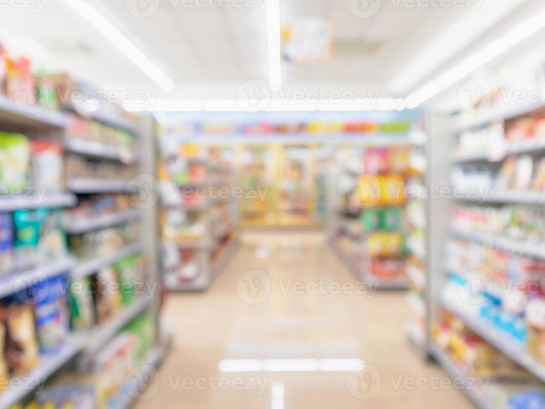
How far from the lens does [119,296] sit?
2.85 meters

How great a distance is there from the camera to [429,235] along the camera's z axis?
10.6 ft

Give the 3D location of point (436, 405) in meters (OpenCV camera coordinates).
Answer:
(1.06, 1.30, 2.56)

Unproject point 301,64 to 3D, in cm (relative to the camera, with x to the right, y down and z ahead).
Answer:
(55, -266, 757)

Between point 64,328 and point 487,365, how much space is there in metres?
2.60

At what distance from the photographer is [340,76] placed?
8.79 metres

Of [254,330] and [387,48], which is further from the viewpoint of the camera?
[387,48]

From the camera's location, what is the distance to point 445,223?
127 inches

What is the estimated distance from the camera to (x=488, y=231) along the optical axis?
2.67 meters

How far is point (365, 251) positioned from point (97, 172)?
391 centimetres

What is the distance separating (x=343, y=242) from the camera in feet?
25.6

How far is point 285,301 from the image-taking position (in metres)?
5.01

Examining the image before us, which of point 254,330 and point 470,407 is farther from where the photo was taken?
point 254,330

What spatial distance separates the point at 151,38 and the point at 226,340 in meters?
4.87

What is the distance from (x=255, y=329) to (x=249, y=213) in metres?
8.77

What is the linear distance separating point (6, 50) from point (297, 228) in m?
11.1

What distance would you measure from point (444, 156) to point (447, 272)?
954mm

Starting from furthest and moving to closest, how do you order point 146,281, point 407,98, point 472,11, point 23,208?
point 407,98, point 472,11, point 146,281, point 23,208

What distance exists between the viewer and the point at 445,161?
3.22 m

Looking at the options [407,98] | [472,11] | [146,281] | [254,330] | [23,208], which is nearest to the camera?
[23,208]

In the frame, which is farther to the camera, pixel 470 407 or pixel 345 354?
pixel 345 354

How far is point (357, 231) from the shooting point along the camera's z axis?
6.77 metres

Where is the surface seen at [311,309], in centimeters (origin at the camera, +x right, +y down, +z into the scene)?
(46, 123, 465)
